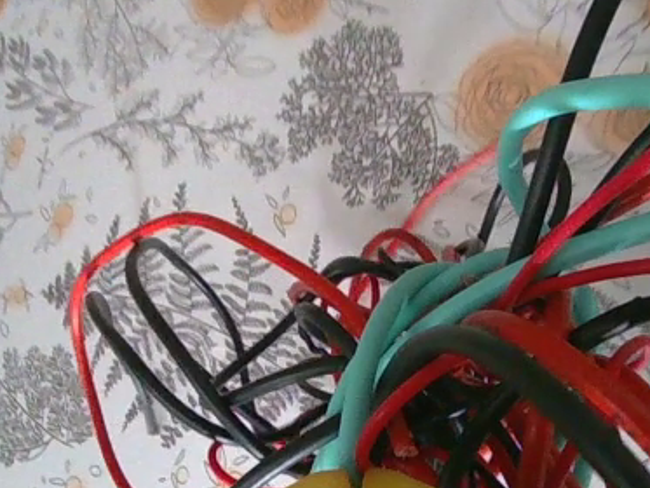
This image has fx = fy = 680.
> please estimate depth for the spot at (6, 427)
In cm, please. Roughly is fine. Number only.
31
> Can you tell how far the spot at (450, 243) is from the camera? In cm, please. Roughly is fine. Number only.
22
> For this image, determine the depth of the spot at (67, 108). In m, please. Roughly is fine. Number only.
0.34
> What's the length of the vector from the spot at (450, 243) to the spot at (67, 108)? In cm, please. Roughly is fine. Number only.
21
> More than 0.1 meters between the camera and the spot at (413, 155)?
yes
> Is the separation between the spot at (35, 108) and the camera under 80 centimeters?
yes
